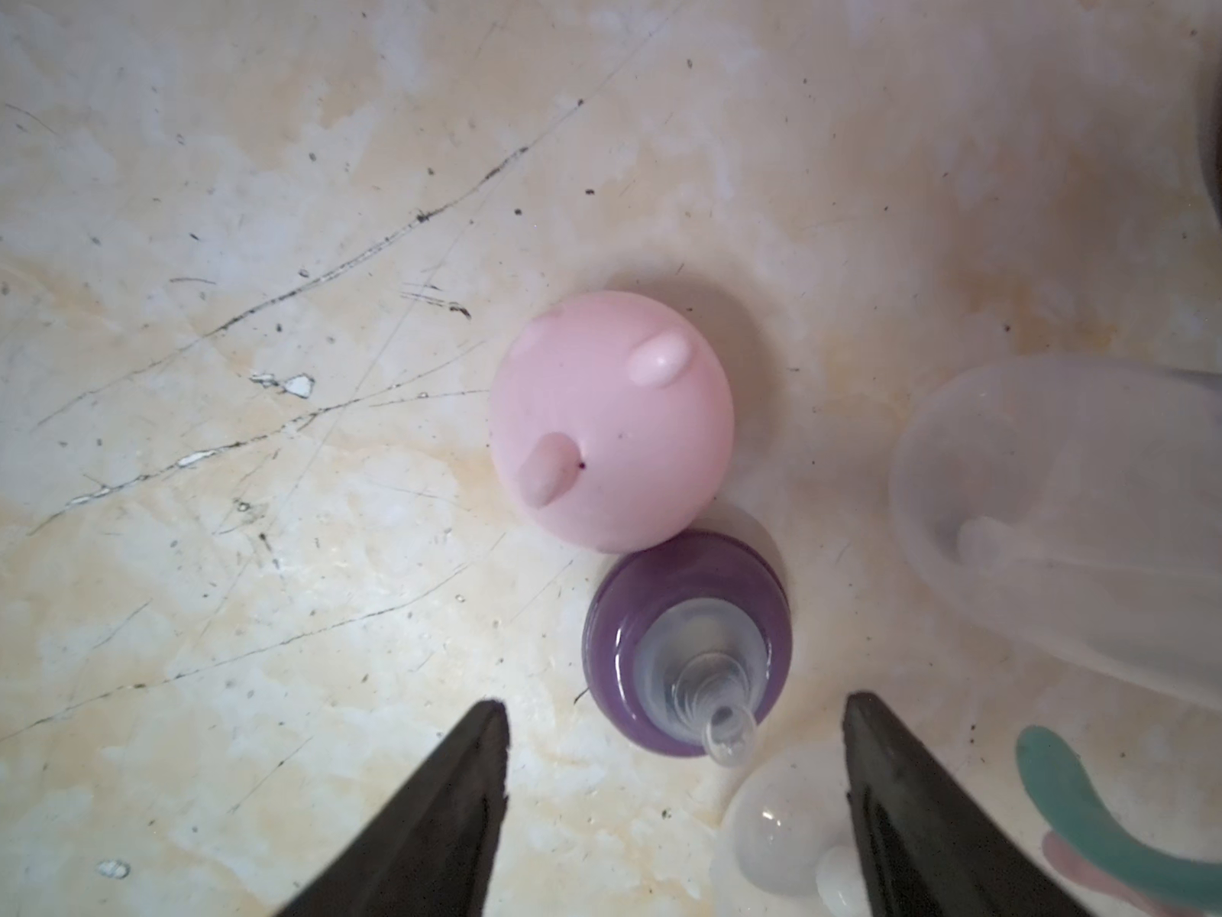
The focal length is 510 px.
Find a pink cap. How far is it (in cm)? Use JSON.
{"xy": [606, 421], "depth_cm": 11.3}
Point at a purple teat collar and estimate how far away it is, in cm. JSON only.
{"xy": [622, 635], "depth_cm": 15.1}
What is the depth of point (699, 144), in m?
0.160
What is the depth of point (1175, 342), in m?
0.202
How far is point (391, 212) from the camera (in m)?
0.145
